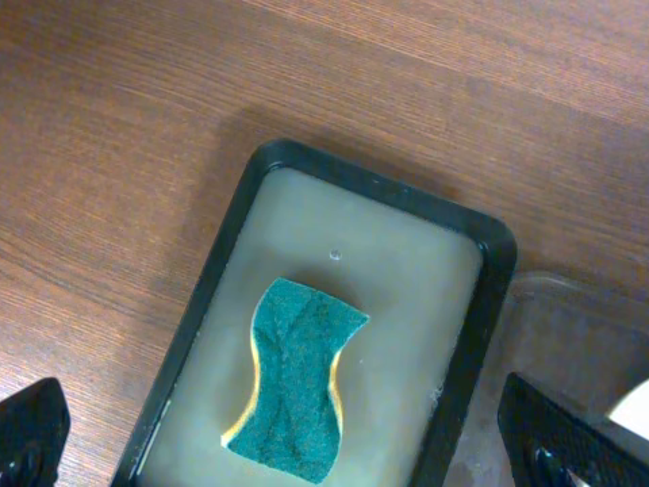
In image space, the end effector points at the green-and-yellow sponge located at 287,430 after moving down.
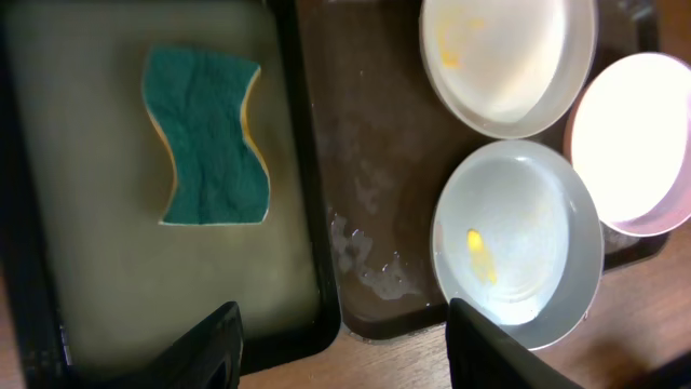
In image space, the end effector points at the green-and-yellow sponge located at 198,81 after moving up.
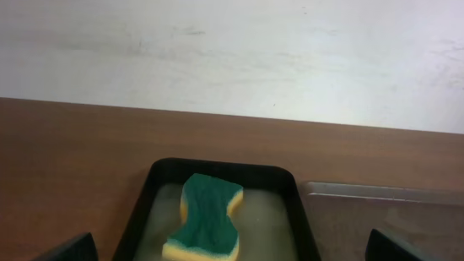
In image space, the end effector points at the green-and-yellow sponge located at 202,245 after moving down.
